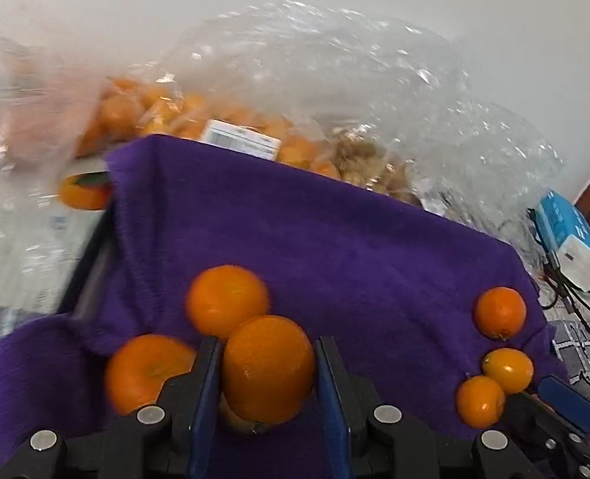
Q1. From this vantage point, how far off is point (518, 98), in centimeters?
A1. 37.9 cm or so.

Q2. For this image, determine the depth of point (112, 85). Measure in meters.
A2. Close to 0.245 m.

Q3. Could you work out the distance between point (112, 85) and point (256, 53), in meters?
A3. Best guess: 0.121 m.

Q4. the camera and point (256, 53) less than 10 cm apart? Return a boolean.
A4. false

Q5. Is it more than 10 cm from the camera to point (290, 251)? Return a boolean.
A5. true

